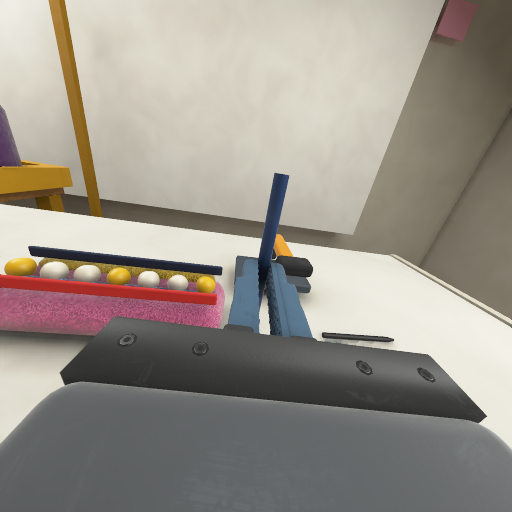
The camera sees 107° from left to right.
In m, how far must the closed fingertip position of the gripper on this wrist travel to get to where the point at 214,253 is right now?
0.445

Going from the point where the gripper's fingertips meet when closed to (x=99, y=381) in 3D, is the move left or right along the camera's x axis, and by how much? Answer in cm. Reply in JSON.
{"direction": "left", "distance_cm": 4.2}

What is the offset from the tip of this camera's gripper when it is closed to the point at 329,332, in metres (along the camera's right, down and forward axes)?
(0.132, 0.130, 0.198)

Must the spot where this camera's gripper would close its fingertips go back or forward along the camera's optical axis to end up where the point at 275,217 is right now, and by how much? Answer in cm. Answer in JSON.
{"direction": "back", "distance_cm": 2.3}

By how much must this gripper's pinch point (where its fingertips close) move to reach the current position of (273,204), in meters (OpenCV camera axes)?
(0.007, -0.048, -0.026)

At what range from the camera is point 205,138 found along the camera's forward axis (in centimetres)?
133.5

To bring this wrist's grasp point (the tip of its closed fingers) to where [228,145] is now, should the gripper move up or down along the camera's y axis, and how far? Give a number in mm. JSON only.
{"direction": "up", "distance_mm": 815}

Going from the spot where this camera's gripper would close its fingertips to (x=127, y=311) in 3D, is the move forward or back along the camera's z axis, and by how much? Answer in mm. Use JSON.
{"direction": "forward", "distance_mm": 97}

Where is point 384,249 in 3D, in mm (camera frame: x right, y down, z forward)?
(1423, -72, 2077)

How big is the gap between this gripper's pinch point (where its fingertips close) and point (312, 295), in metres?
0.339

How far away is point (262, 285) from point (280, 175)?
83 mm

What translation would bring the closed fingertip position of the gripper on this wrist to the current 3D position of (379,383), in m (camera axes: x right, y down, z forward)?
(0.031, 0.024, -0.098)

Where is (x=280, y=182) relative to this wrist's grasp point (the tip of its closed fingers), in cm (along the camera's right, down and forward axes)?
(1.1, -6.0, -3.2)

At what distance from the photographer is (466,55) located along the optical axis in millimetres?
1416

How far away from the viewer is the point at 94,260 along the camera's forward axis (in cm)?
30.6

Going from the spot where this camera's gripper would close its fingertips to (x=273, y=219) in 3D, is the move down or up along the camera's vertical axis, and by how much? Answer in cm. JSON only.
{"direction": "up", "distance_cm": 3.8}

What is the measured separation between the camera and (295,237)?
1.947 meters

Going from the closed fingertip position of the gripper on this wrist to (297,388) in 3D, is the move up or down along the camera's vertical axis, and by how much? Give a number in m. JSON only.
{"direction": "down", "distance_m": 0.022}
